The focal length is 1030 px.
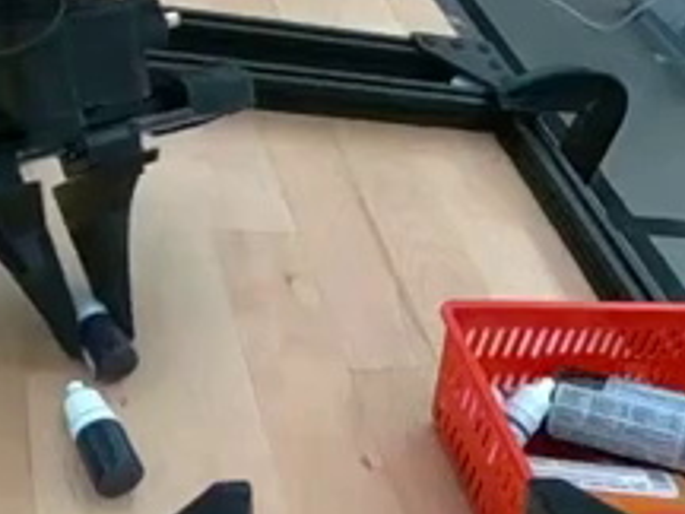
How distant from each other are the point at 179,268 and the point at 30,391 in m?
0.105

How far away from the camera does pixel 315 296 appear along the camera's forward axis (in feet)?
1.599

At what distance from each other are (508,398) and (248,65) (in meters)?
0.269

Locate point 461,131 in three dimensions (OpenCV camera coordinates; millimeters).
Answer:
(72, -76, 651)

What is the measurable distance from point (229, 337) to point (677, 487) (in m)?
0.194

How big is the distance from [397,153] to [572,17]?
2764 millimetres

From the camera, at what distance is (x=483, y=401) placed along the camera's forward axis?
0.387m

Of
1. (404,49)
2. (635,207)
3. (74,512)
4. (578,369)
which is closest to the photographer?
(74,512)

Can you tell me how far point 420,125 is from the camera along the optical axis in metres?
0.640

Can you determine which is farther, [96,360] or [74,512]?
[96,360]

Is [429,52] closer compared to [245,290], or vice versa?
[245,290]

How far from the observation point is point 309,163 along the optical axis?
572mm

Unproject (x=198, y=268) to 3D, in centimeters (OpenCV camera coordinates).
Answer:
(-6.8, 0.6, 47.6)

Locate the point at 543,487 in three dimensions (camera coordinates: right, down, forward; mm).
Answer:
(20, 23, 103)

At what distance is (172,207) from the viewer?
0.507 meters

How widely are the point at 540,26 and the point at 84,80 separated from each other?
289.0 cm

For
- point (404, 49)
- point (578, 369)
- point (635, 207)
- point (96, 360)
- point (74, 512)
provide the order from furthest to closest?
1. point (635, 207)
2. point (404, 49)
3. point (578, 369)
4. point (96, 360)
5. point (74, 512)

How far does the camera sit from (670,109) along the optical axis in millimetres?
2864

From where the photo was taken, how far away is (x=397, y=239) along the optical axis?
54.2 centimetres

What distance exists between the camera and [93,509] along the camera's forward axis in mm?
357

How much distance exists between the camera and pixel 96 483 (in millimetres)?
357

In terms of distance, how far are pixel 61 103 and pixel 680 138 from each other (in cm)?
258.1

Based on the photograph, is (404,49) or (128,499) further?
(404,49)
